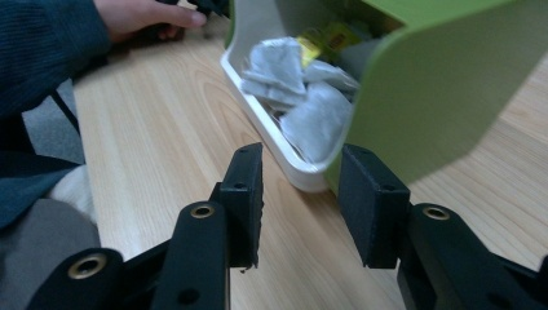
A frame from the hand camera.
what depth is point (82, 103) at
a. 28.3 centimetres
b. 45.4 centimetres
a
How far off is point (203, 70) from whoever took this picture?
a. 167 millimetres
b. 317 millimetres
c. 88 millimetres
b
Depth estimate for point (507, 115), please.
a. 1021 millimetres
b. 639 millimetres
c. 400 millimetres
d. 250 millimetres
d
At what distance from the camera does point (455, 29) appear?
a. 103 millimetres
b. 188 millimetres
a
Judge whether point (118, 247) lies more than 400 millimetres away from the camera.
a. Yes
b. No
b
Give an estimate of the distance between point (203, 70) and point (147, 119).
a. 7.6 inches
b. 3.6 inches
b
